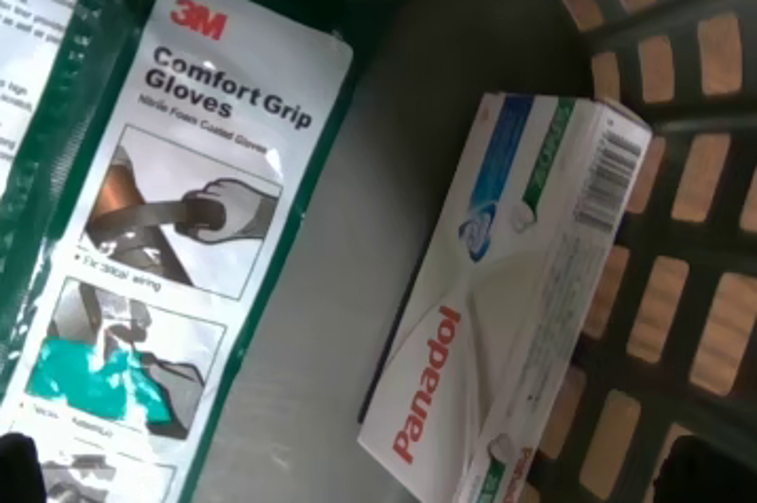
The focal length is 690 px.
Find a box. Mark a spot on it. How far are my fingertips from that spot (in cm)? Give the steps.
Where the fingertips would meet: pixel (335, 474), depth ≈ 9.5 cm
Box: pixel (519, 248), depth ≈ 19.3 cm
Forward = object depth - fingertip depth = 19.3 - 9.5 = 9.8 cm
Right of the fingertips ≈ 5.0 cm
Down from the fingertips ≈ -2.9 cm
Distance = sqrt(forward^2 + right^2 + down^2) = sqrt(9.8^2 + 5.0^2 + (-2.9)^2) = 11.4 cm
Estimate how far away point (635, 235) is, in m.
0.185
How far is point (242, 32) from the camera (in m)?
0.205
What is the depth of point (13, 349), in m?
0.205
